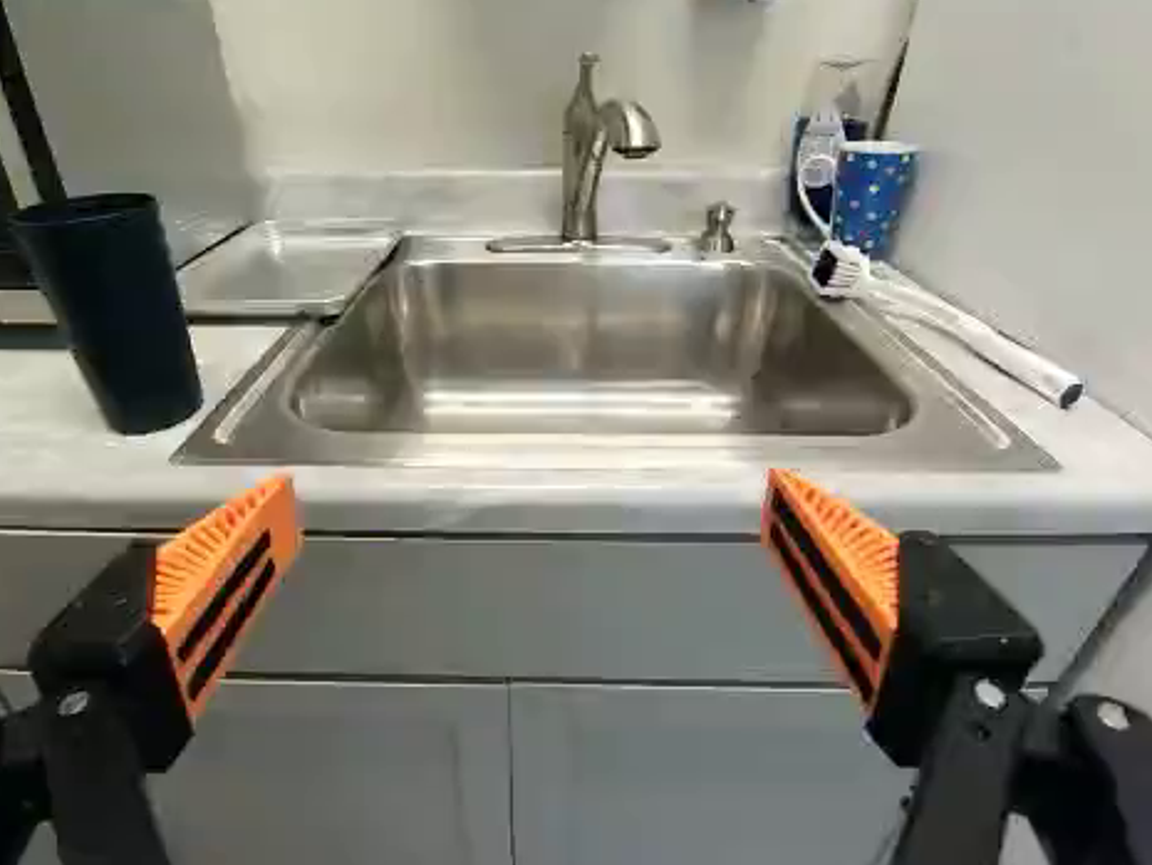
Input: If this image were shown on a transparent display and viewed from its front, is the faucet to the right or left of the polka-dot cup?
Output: left
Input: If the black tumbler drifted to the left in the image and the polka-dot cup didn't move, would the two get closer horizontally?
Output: no
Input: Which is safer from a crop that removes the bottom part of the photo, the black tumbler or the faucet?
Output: the faucet
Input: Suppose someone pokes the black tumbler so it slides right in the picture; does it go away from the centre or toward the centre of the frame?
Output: toward the centre
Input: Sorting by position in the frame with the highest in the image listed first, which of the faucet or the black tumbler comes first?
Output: the faucet
